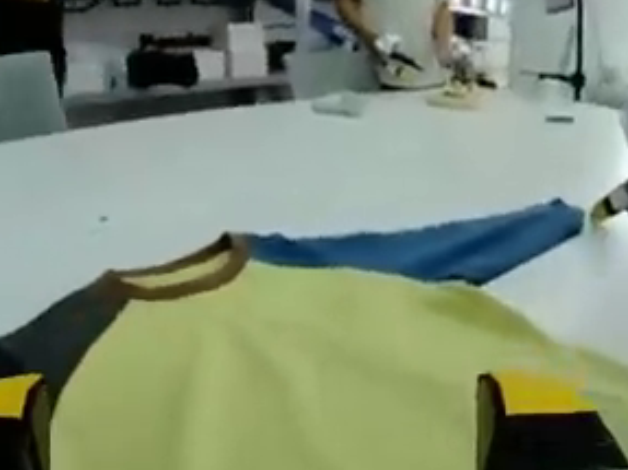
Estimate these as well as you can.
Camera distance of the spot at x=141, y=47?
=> 249.5 cm.
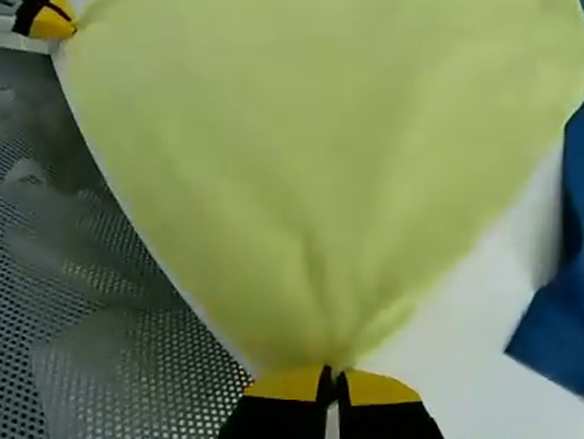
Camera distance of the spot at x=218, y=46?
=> 16.5 cm.
